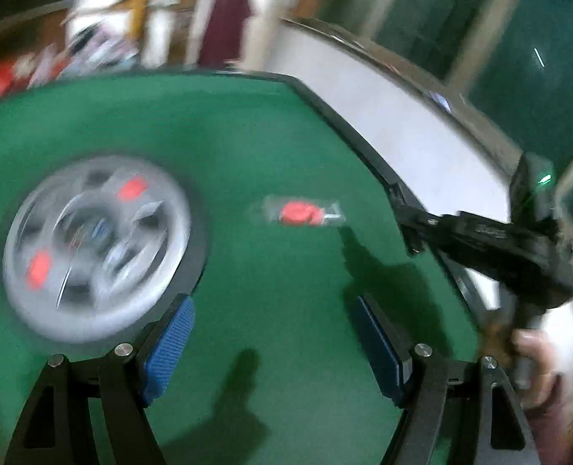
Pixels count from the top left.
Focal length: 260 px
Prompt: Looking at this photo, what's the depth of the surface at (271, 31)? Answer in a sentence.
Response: The range from the camera to the surface at (271, 31) is 1.388 m.

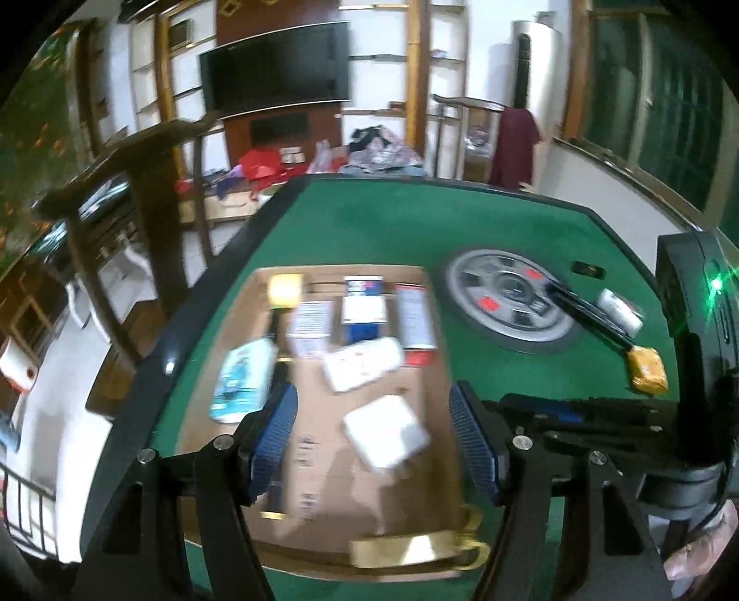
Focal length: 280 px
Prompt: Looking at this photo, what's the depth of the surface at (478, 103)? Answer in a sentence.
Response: The range from the camera to the surface at (478, 103) is 0.944 m.

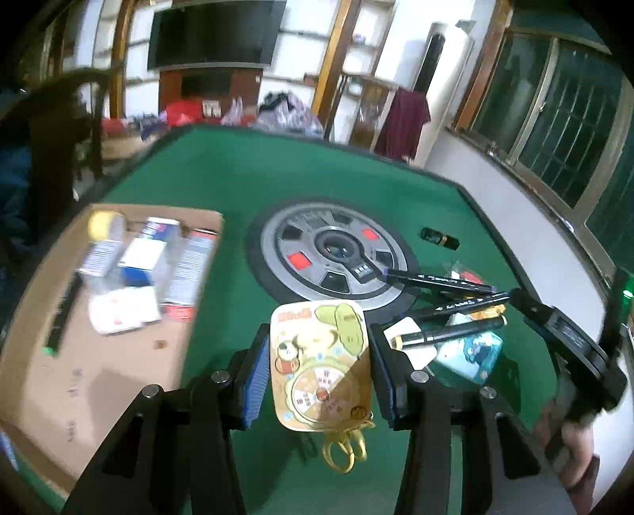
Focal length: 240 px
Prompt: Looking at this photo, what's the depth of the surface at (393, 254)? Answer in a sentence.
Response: The range from the camera to the surface at (393, 254) is 0.330 m.

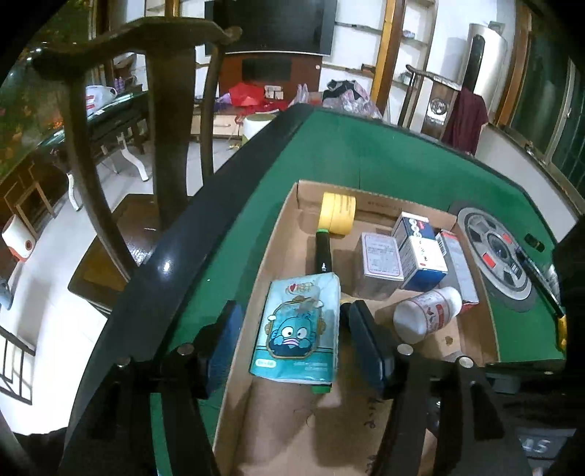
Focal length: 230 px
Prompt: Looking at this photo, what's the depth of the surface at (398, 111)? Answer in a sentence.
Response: The range from the camera to the surface at (398, 111) is 1.615 m.

